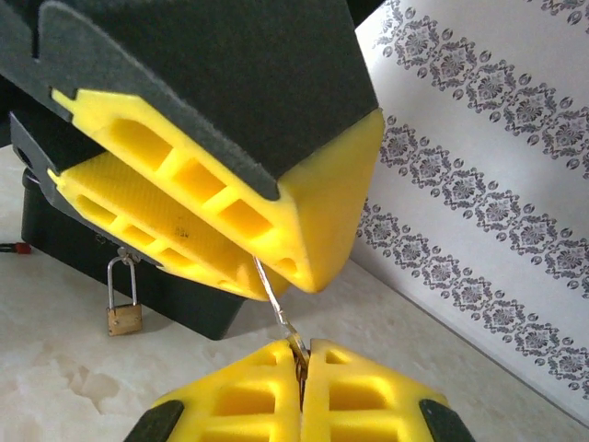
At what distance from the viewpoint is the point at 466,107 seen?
51.6 cm

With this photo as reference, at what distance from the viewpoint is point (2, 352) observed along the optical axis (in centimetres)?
28.8

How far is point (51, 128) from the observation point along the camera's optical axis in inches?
3.24

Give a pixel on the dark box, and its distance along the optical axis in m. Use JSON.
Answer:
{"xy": [189, 298], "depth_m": 0.362}

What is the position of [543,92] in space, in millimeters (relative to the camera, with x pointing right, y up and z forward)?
(330, 175, 474)

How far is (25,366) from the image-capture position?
0.287 metres

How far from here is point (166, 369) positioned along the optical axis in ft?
1.107

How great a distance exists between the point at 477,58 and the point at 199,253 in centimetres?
54.1

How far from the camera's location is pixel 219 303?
0.357 m

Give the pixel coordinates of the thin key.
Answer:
(274, 305)

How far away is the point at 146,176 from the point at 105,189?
24 millimetres

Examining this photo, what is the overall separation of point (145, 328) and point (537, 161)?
54.2 centimetres

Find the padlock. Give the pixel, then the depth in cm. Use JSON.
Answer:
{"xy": [122, 316], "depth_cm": 33.6}

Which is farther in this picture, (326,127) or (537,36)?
(537,36)

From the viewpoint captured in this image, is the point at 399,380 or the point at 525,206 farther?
the point at 525,206

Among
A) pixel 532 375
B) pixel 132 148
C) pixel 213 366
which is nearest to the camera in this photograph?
pixel 132 148

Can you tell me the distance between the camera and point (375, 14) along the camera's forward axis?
0.526 m

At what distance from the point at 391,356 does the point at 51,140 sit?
49.6 cm

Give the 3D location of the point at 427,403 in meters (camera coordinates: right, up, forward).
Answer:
(0.023, -0.031, 0.062)

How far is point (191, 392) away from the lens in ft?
0.219
